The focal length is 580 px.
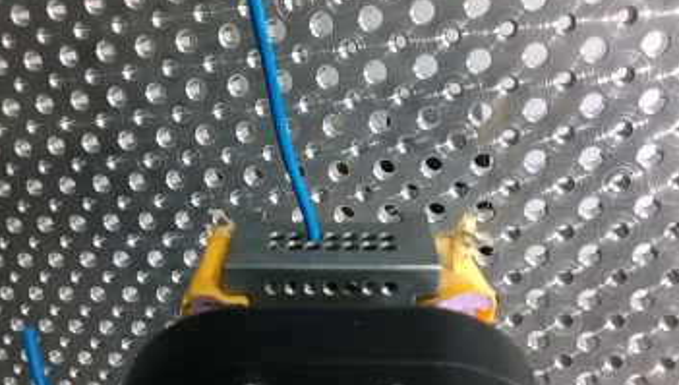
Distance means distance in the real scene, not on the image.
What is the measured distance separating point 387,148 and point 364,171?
14 mm

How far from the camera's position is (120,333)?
312 millimetres

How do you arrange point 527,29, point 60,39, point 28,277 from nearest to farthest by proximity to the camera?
point 527,29 < point 60,39 < point 28,277

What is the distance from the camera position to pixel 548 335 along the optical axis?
0.825 ft

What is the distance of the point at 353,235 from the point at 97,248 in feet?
0.717

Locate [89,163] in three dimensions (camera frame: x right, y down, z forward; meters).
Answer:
(-0.122, -0.014, 0.282)

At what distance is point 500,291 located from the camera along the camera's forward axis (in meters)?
0.251

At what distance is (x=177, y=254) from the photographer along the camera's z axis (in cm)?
28.7

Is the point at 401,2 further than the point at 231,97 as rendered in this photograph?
No

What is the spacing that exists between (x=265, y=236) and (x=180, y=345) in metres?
0.044

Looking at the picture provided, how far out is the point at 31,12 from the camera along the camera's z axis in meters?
0.264

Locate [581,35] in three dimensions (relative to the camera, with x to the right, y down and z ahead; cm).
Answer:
(8.7, -5.6, 21.3)

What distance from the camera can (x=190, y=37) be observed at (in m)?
0.251

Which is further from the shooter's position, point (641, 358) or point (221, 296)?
point (641, 358)

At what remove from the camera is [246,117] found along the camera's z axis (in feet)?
0.835

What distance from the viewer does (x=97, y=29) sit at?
0.259 m

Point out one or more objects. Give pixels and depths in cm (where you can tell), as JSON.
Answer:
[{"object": "grey connector", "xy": [327, 266], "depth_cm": 11.1}, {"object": "blue cable", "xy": [283, 132]}]

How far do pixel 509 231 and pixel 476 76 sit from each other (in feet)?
0.216
